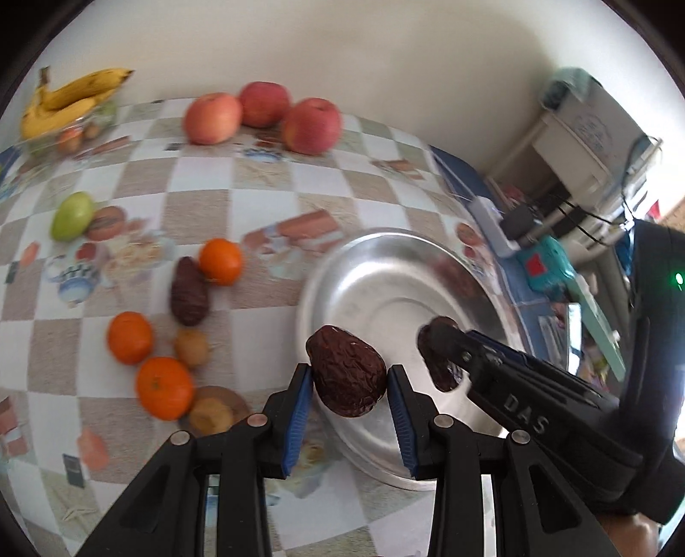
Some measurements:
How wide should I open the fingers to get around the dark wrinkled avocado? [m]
The dark wrinkled avocado measures 0.043 metres across.
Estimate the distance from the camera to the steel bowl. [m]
Relative to the camera, the steel bowl sits at a depth of 0.227 metres.
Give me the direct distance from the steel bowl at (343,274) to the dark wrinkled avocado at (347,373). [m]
In the real scene, the steel bowl and the dark wrinkled avocado are separated by 0.129 metres, point to point.
